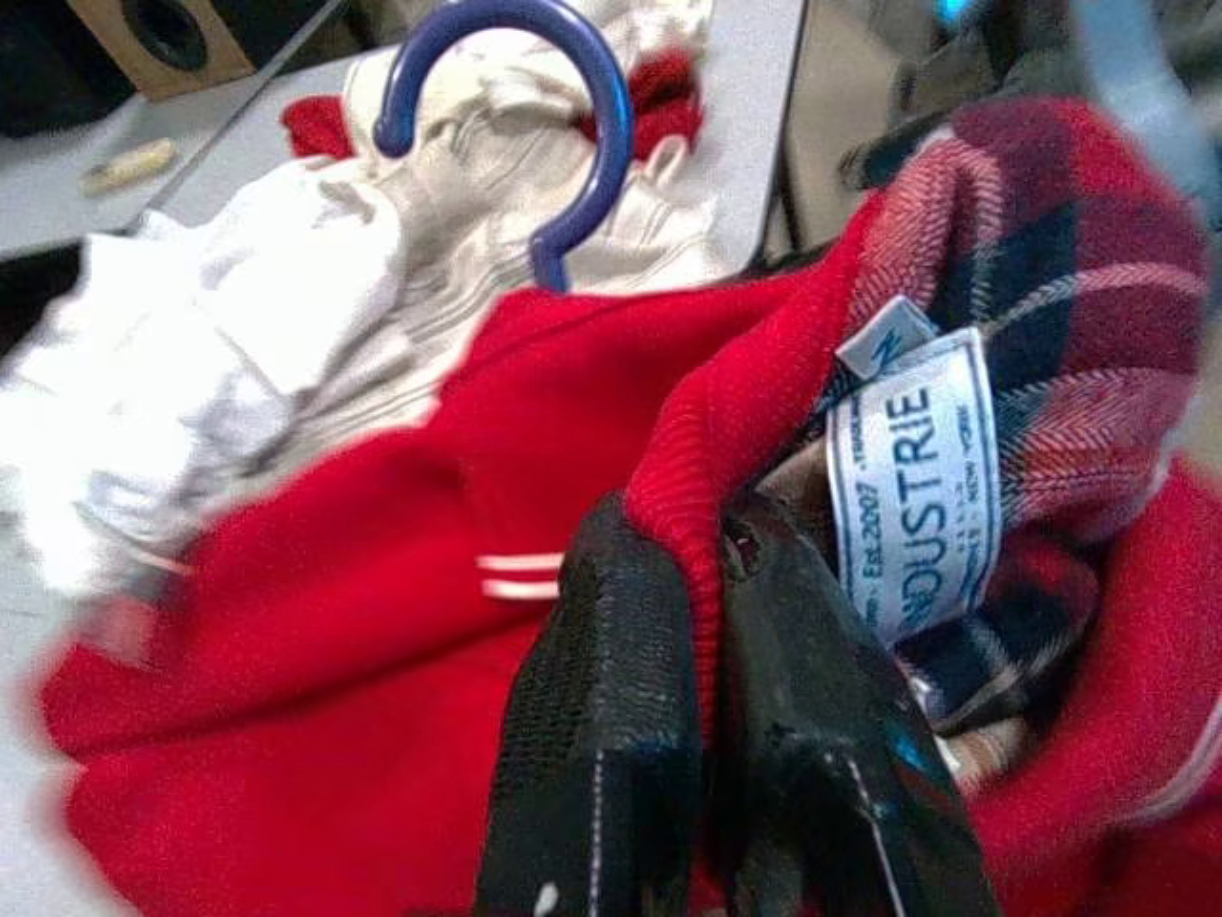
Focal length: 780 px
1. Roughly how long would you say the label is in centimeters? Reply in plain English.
Estimated 3.2 cm.
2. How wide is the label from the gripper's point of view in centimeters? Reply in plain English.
About 1.8 cm.
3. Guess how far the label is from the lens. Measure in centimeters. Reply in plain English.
It's 8.6 cm away.
